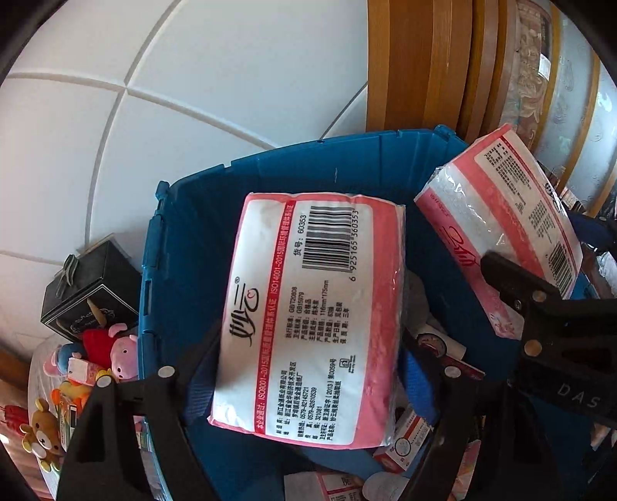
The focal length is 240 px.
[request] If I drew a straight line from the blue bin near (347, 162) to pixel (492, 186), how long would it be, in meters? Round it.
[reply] approx. 0.22 m
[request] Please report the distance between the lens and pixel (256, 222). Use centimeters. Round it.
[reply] approx. 10 cm
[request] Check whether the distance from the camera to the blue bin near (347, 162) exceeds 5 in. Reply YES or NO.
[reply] YES
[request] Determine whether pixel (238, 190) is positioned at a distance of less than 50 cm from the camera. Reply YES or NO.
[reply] YES
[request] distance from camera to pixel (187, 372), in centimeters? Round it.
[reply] approx. 7 cm
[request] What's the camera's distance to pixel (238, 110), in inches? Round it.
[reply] approx. 14 in
